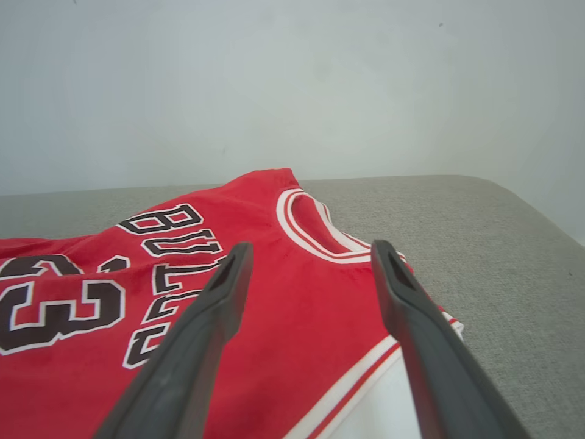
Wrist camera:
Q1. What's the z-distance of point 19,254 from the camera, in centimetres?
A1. 24.1 cm from the camera.

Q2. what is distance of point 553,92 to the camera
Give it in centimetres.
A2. Looks like 46.8 cm.

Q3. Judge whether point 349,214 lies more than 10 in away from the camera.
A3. yes

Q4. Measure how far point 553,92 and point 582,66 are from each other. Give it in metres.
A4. 0.054 m

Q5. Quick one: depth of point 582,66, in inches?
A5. The camera is 17.5 in from point 582,66.

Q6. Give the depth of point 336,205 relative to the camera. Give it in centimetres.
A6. It's roughly 35.4 cm from the lens.

